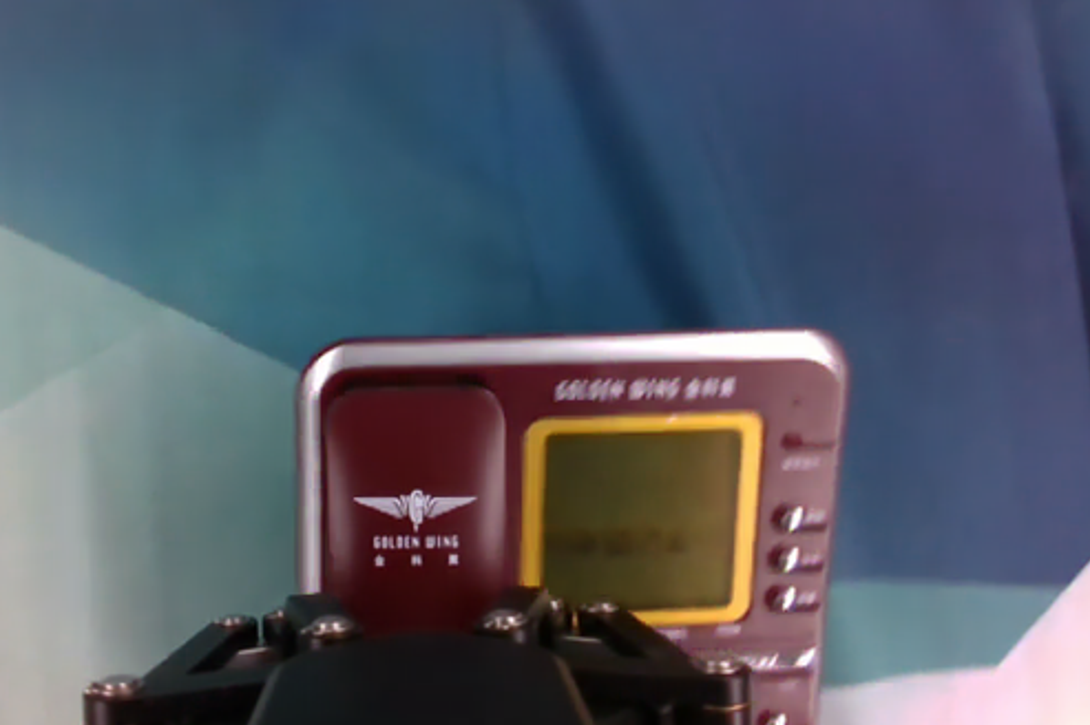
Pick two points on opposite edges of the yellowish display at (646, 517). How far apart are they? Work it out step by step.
Actual size ≈ 7.1 cm
Endpoints: (524, 514), (752, 520)
Size in the image = √((752 - 524)² + (520 - 514)²) = 228 px
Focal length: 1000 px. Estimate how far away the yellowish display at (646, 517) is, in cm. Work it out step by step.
Depth = focal length × actual size / size in the image = 1000 × 7.1 / 228 = 31.1 cm
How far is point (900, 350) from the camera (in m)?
0.376
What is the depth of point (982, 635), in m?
0.378
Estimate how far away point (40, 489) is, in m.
0.347
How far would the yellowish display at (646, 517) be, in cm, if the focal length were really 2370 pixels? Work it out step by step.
Depth = focal length × actual size / size in the image = 2370 × 7.1 / 228 = 73.8 cm
